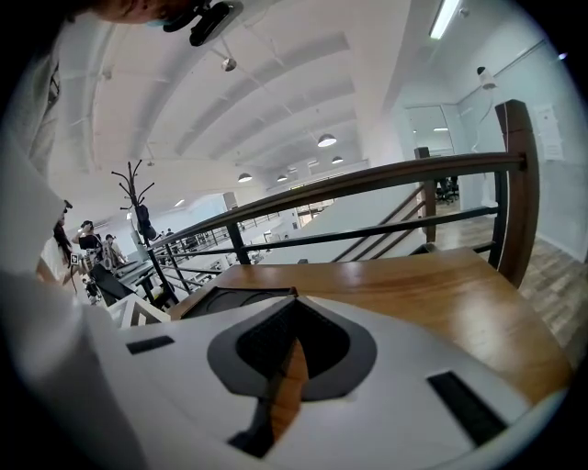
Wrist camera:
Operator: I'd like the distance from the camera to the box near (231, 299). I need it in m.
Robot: About 0.294 meters
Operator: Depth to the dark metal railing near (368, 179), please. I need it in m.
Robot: About 0.455 meters
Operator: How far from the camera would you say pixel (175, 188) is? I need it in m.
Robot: About 3.976 meters
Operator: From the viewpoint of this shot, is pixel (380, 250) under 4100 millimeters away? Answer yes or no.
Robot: Yes
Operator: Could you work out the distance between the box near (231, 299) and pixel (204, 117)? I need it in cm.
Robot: About 458.5 centimeters
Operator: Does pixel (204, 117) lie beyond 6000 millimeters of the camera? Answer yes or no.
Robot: No
